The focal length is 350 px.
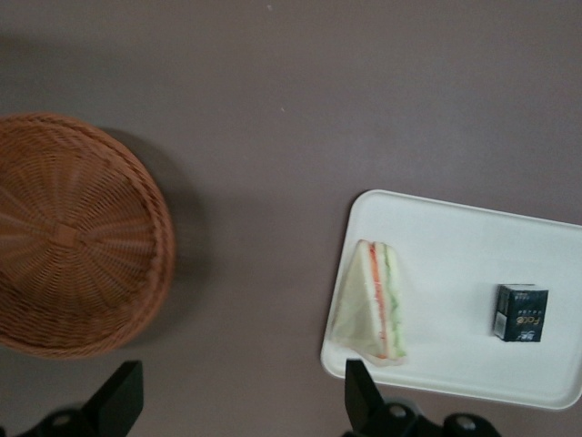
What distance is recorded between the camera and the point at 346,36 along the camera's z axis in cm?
43.4

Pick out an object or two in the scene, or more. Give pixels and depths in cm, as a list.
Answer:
- tray [456,246]: 47.1 cm
- sandwich [373,304]: 45.7 cm

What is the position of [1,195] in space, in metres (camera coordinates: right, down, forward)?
(-0.365, -0.035, 0.438)

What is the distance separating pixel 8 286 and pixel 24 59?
0.938ft

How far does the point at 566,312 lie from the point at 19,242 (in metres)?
0.731

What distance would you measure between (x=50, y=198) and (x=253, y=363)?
34.0 cm

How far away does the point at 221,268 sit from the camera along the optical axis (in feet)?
1.540

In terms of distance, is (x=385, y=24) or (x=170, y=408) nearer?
(x=385, y=24)

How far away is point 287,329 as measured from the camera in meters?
0.481

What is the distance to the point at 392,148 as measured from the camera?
1.484 ft

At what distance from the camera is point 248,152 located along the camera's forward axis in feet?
1.480

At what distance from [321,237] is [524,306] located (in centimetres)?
27.0

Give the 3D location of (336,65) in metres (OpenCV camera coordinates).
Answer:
(0.053, -0.197, 0.439)

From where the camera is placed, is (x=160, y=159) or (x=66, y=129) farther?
(x=160, y=159)

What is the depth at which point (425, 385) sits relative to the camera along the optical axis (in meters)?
0.488

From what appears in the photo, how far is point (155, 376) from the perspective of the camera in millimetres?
486

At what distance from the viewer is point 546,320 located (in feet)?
1.573

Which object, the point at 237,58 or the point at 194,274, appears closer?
the point at 237,58
